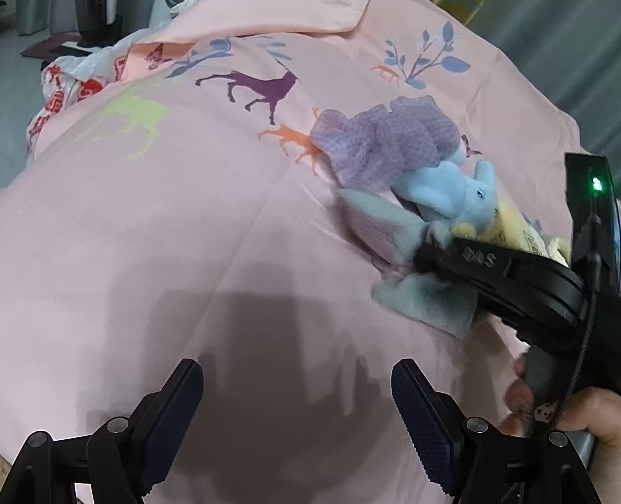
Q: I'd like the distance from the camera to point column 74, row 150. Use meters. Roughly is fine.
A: The distance between the lens and point column 74, row 150 is 0.15 m.
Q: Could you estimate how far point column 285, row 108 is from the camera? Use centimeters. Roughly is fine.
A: Measured from the camera, point column 285, row 108 is 25 cm away.
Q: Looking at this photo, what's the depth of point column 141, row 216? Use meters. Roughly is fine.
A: From the lens, point column 141, row 216 is about 0.15 m away.
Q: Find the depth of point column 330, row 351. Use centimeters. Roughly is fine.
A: From where the picture was taken, point column 330, row 351 is about 16 cm away.
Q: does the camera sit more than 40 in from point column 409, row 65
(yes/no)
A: no
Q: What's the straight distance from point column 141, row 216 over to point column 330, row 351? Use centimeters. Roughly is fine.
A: Point column 330, row 351 lies at a distance from point column 141, row 216 of about 13 cm.
